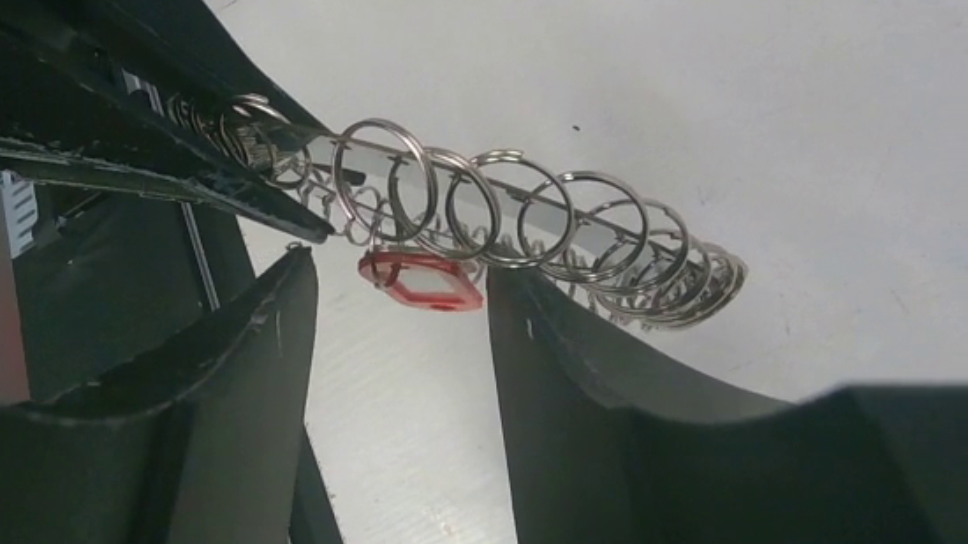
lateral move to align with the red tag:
9 millimeters right
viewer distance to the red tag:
147 millimeters
